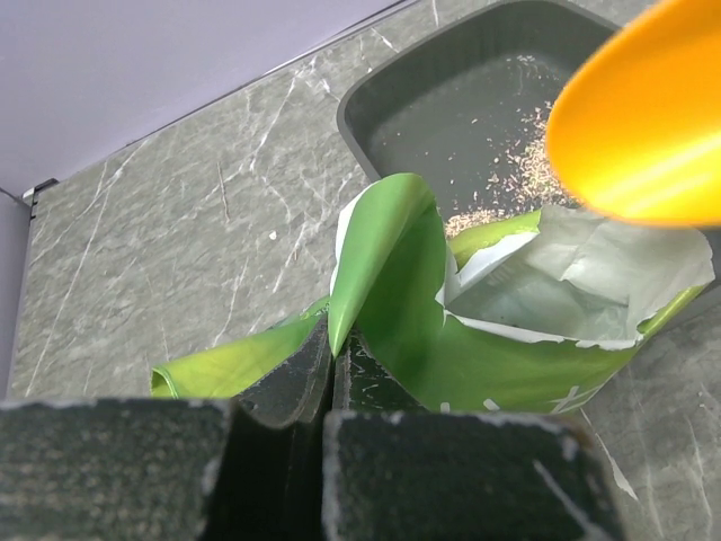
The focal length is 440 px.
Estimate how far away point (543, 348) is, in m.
0.148
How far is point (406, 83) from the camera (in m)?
0.471
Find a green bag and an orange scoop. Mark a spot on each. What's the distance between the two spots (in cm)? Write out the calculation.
Green bag: pixel (514, 316), depth: about 19.2 cm
Orange scoop: pixel (634, 135), depth: about 11.5 cm
Offset in the image plane: about 5.5 cm
Depth offset = 19.2 - 11.5 = 7.7 cm
Total distance = sqrt(offset in the image plane^2 + depth offset^2) = sqrt(5.5^2 + 7.7^2) = 9.5 cm
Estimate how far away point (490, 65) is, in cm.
48.4
